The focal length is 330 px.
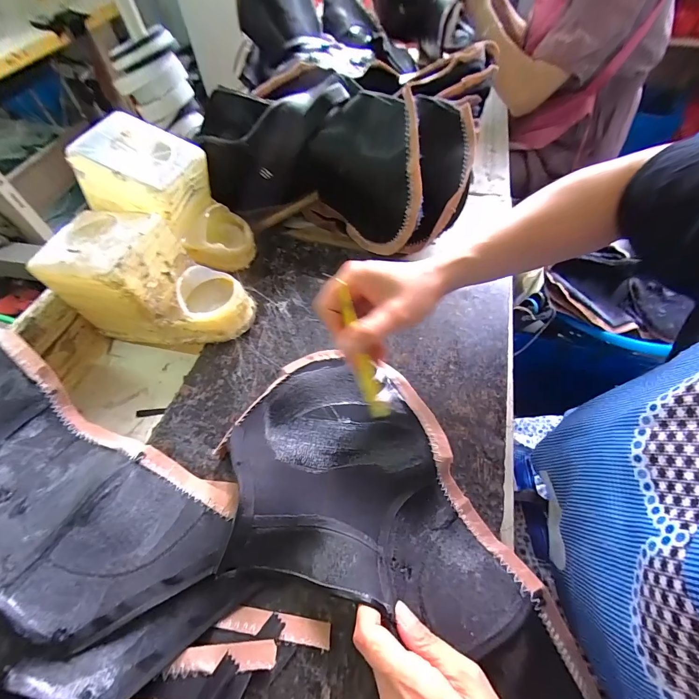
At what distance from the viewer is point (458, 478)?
0.328m

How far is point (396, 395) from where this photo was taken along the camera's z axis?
1.193ft

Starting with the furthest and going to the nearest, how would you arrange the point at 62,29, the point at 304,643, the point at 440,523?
the point at 62,29 → the point at 440,523 → the point at 304,643

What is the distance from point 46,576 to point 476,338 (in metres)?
0.447

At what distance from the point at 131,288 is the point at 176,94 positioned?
37.1 centimetres

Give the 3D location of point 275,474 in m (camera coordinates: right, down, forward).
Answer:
(-0.066, 0.112, 0.301)

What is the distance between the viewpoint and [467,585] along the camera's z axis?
10.64 inches

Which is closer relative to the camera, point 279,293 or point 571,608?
point 571,608

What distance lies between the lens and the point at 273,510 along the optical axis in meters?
0.276

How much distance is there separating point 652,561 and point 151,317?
466mm

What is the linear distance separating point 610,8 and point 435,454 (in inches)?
32.31

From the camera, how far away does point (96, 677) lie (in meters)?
0.222

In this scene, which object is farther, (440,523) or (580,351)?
(580,351)

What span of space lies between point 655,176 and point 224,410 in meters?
0.447

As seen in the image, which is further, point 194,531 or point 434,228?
point 434,228

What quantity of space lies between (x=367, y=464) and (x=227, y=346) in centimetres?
22.1

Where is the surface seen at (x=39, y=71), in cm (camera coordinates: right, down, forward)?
(-124.6, -111.9, 134.6)

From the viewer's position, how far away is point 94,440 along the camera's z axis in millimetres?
325

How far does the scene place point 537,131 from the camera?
0.766 meters

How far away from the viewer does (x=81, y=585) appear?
24.2cm

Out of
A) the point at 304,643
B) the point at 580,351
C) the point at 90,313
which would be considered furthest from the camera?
the point at 580,351

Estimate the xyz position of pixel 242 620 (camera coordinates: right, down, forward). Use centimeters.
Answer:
(-8.6, 21.8, 26.9)

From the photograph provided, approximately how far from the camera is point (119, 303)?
1.201ft
